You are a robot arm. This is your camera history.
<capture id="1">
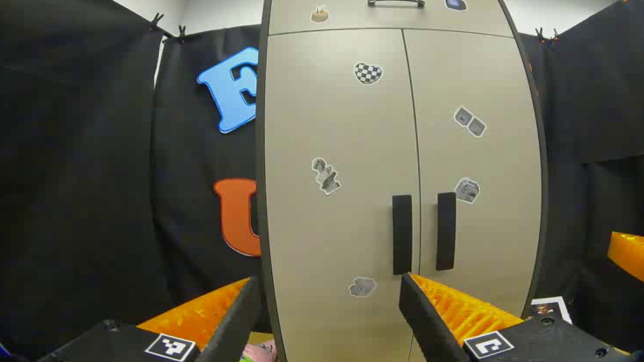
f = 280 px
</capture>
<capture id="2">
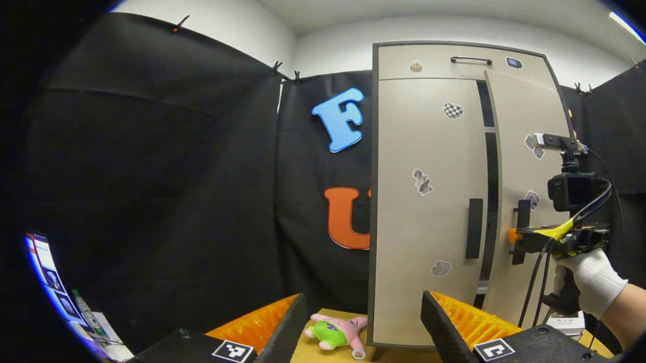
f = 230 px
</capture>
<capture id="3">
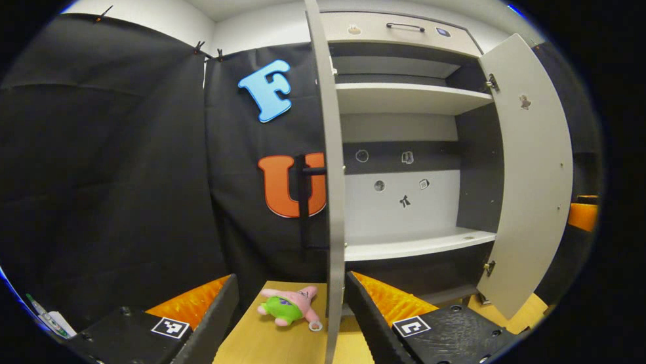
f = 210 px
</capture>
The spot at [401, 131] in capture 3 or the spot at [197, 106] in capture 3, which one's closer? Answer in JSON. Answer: {"answer": "spot at [401, 131] in capture 3"}
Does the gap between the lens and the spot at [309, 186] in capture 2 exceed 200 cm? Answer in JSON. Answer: {"answer": false}
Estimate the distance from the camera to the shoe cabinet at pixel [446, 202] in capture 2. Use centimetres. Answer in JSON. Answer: {"answer_cm": 45.5}
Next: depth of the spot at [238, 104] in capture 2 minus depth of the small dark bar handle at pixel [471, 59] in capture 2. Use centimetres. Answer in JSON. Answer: {"answer_cm": 44.6}
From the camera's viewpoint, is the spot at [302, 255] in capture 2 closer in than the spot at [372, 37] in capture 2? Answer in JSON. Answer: {"answer": true}
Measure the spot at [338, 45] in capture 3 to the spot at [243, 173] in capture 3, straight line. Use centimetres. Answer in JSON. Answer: {"answer_cm": 68.9}
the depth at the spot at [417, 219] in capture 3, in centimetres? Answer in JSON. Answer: {"answer_cm": 69.2}
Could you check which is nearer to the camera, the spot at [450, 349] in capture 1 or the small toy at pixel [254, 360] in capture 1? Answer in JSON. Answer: {"answer": "spot at [450, 349] in capture 1"}
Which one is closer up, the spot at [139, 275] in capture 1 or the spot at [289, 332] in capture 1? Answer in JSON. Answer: {"answer": "spot at [289, 332] in capture 1"}
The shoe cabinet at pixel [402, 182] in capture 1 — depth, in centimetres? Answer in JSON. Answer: {"answer_cm": 45.0}
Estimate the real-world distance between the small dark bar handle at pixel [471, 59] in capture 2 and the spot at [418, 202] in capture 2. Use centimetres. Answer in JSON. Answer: {"answer_cm": 46.6}
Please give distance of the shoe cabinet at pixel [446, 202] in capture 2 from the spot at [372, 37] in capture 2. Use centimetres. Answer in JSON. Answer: {"answer_cm": 146.1}
